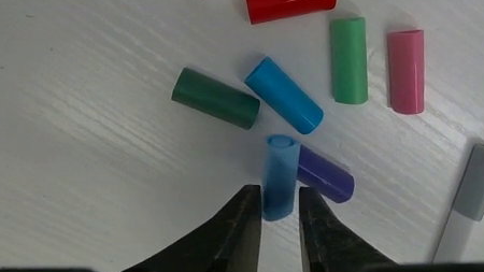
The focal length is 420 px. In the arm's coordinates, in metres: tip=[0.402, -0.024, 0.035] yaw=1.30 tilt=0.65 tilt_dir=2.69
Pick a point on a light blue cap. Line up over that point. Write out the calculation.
Light blue cap: pixel (280, 166)
Going straight down, the gripper lands at: (279, 193)
Offset right in the image: about 0.001 m
Offset up in the image: about 0.012 m
Image right, in the arm's axes = (cos(yaw), sin(yaw)) = (cos(1.30), sin(1.30)) = (0.267, 0.964)
Image up, in the arm's axes = (-sin(yaw), cos(yaw)) = (-0.964, 0.267)
Move = offset right * image right + offset up * image up = 0.001 * (0.267, 0.964) + 0.012 * (-0.964, 0.267) = (-0.011, 0.004) m
Goal = tip + move = (0.402, -0.024) + (-0.011, 0.004) = (0.391, -0.020) m
Length of the move = sqrt((-0.011)^2 + 0.004^2) = 0.012 m
Already lined up (within 0.02 m)? 0.012 < 0.02, so yes
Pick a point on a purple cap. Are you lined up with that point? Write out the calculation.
Purple cap: pixel (325, 175)
Going straight down, the gripper lands at: (279, 193)
Offset right in the image: about 0.019 m
Offset up in the image: about 0.002 m
Image right, in the arm's axes = (cos(yaw), sin(yaw)) = (cos(1.30), sin(1.30)) = (0.267, 0.964)
Image up, in the arm's axes = (-sin(yaw), cos(yaw)) = (-0.964, 0.267)
Move = offset right * image right + offset up * image up = 0.019 * (0.267, 0.964) + 0.002 * (-0.964, 0.267) = (0.003, 0.019) m
Goal = tip + move = (0.402, -0.024) + (0.003, 0.019) = (0.405, -0.005) m
Length of the move = sqrt(0.003^2 + 0.019^2) = 0.019 m
Lined up (within 0.02 m)? 0.019 < 0.02, so yes
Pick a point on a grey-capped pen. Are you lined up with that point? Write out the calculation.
Grey-capped pen: pixel (467, 202)
Going straight down, the gripper lands at: (279, 193)
Offset right in the image: about 0.081 m
Offset up in the image: about -0.014 m
Image right, in the arm's axes = (cos(yaw), sin(yaw)) = (cos(1.30), sin(1.30)) = (0.267, 0.964)
Image up, in the arm's axes = (-sin(yaw), cos(yaw)) = (-0.964, 0.267)
Move = offset right * image right + offset up * image up = 0.081 * (0.267, 0.964) + (-0.014) * (-0.964, 0.267) = (0.035, 0.074) m
Goal = tip + move = (0.402, -0.024) + (0.035, 0.074) = (0.437, 0.050) m
Length of the move = sqrt(0.035^2 + 0.074^2) = 0.082 m
Lined up (within 0.02 m)? 0.082 >= 0.02, so no
